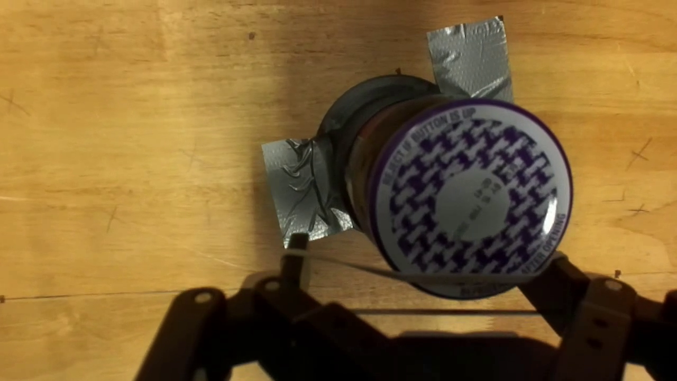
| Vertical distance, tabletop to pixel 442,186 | 14 cm. |
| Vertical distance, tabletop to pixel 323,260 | 0 cm. |
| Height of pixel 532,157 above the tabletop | 14 cm. |
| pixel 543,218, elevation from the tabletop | 13 cm. |
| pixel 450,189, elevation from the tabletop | 14 cm. |
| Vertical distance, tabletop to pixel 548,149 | 14 cm. |
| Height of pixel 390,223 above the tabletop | 14 cm. |
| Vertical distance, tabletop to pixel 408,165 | 13 cm. |
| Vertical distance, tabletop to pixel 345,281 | 0 cm. |
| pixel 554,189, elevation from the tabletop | 14 cm. |
